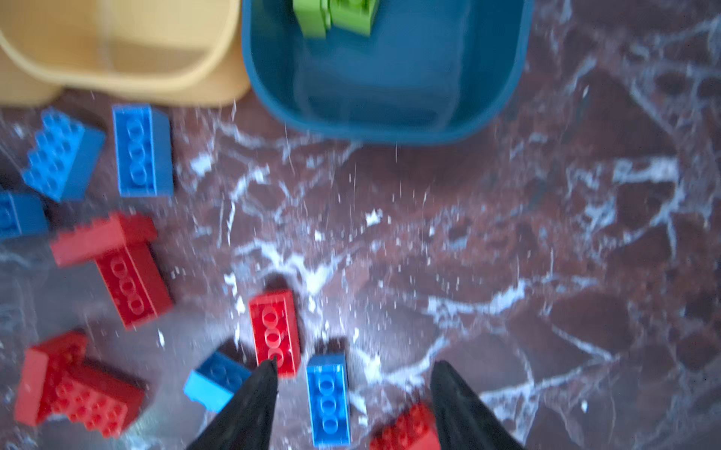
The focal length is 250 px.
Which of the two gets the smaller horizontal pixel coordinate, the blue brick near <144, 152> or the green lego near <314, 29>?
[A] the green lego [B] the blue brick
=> B
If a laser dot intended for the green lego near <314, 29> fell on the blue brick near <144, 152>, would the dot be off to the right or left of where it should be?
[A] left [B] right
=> A
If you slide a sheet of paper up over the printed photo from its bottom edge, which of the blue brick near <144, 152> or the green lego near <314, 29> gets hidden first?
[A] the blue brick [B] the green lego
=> A
